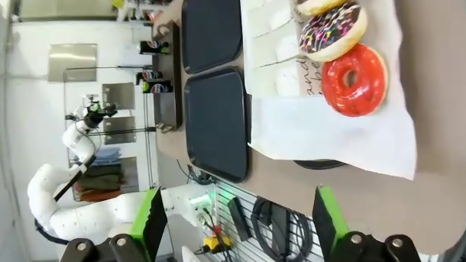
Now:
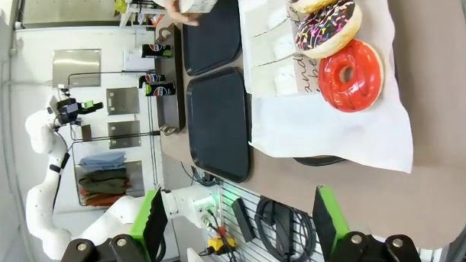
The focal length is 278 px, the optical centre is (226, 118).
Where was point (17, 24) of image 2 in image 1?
[14, 17]
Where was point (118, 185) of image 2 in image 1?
[113, 181]
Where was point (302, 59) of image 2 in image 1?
[305, 62]
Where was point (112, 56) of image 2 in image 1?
[109, 52]
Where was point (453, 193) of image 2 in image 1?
[454, 200]
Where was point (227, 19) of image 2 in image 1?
[228, 18]
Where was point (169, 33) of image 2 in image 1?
[167, 30]
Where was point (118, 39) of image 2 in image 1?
[115, 34]
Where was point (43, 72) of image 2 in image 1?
[40, 67]
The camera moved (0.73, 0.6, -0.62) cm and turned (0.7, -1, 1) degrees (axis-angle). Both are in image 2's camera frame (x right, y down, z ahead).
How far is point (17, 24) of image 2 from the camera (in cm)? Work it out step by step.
Same point in image 1: (14, 17)
Lens distortion: too large to triangulate
Depth ≈ 269.9 cm
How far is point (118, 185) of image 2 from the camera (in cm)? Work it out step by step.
Same point in image 1: (113, 181)
Lens distortion: too large to triangulate
Depth ≈ 344.6 cm
